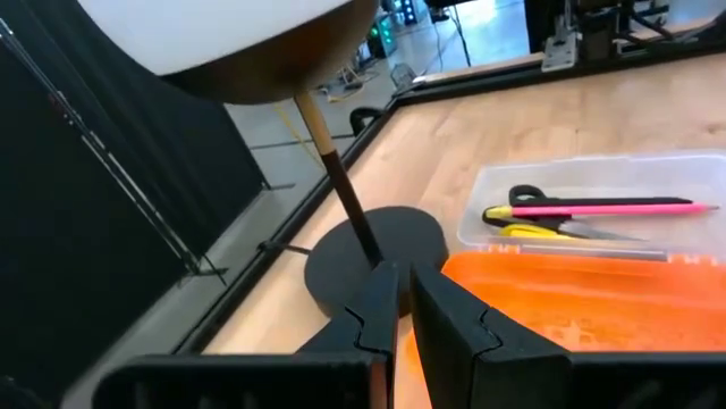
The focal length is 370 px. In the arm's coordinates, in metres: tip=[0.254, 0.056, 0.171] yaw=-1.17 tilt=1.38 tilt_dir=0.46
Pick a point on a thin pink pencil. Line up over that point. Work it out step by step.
Thin pink pencil: at (678, 208)
Where the gripper would land: below the image
Gap right in the image ≈ 0.218 m
Gap up in the image ≈ 0.180 m
Image right, in the arm's axes = (cos(yaw), sin(yaw)) = (cos(-1.17), sin(-1.17)) = (0.390, -0.921)
Image up, in the arm's axes = (-sin(yaw), cos(yaw)) = (0.921, 0.390)
Move = gap right × image right + gap up × image up = 0.218 × (0.390, -0.921) + 0.180 × (0.921, 0.390) = (0.251, -0.131) m
Target = tip + move = (0.254, 0.056) + (0.251, -0.131) = (0.505, -0.075) m
Length of the move = √(0.251² + (-0.131)²) = 0.283 m
Lined up before the move (within 0.02 m)? 0.283 ≥ 0.02, so no
